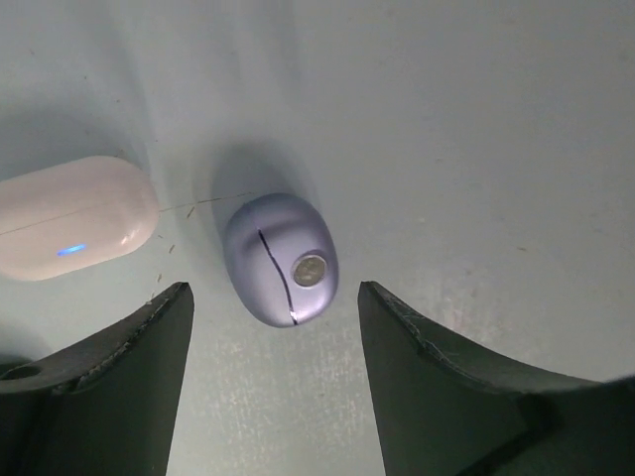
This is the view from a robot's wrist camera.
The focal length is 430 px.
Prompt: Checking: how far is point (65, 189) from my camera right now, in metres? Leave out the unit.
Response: 0.140

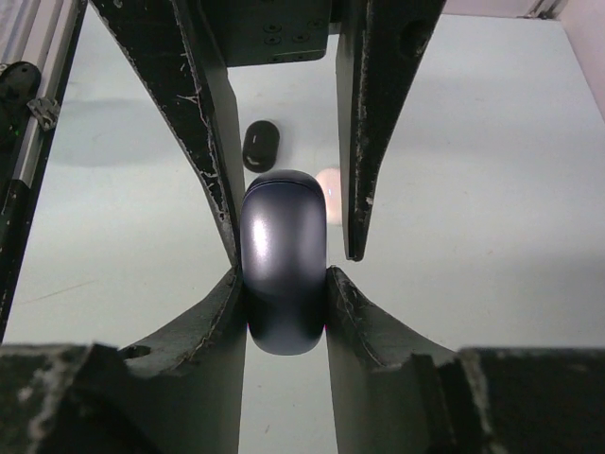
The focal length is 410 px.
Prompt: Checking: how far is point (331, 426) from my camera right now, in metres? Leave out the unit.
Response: 0.362

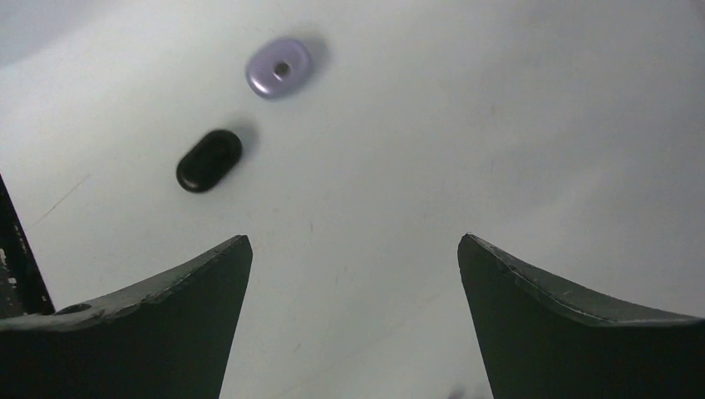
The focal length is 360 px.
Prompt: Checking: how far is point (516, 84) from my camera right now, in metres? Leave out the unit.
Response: 0.357

